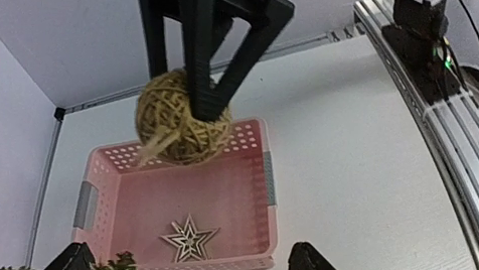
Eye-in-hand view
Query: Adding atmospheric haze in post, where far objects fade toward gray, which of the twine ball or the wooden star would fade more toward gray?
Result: the wooden star
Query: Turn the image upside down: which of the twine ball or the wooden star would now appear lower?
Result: the twine ball
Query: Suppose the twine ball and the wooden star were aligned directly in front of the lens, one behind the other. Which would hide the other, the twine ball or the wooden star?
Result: the twine ball
